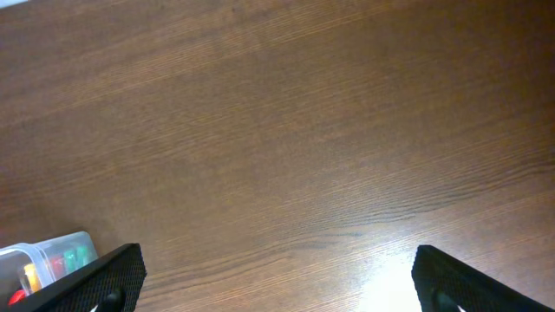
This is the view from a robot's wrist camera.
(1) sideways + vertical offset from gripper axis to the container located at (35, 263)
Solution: 22.8 centimeters left, 13.4 centimeters down
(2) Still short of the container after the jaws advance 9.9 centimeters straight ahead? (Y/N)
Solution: Y
